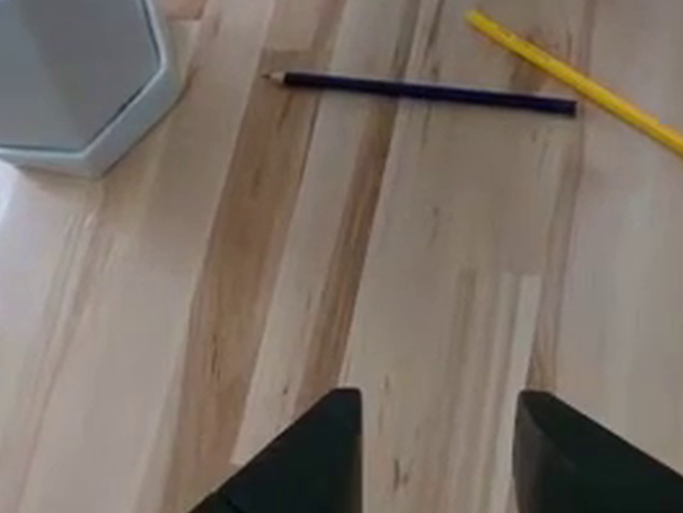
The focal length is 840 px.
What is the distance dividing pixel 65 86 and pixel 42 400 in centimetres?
16.3

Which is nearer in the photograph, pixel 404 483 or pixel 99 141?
pixel 404 483

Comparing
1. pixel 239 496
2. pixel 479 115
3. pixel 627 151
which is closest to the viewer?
pixel 239 496

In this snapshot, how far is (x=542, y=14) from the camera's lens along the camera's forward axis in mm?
446

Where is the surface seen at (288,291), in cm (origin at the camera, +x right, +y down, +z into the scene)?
(-2.7, 1.8, 42.8)

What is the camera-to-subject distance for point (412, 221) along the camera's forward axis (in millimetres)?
423

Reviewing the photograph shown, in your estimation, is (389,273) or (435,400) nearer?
(435,400)

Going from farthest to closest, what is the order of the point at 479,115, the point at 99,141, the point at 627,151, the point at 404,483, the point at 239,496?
the point at 99,141
the point at 479,115
the point at 627,151
the point at 404,483
the point at 239,496

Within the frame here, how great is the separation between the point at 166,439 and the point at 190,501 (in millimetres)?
34

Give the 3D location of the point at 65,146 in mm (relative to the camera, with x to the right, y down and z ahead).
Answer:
(-151, -60, 469)

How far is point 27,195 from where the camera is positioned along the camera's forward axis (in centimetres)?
50.0

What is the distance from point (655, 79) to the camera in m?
0.41

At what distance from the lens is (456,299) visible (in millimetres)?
402

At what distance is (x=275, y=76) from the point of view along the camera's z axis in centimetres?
47.9

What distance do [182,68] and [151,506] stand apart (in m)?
0.25

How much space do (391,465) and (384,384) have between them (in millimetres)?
38

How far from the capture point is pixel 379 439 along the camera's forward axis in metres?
0.39

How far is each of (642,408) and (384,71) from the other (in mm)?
223

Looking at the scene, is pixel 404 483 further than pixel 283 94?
No

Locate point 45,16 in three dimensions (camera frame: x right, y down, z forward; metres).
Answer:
(-0.133, -0.108, 0.387)

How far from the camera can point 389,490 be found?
1.236ft

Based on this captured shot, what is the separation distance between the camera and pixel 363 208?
1.424 feet

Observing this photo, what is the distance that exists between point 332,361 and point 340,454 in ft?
1.07
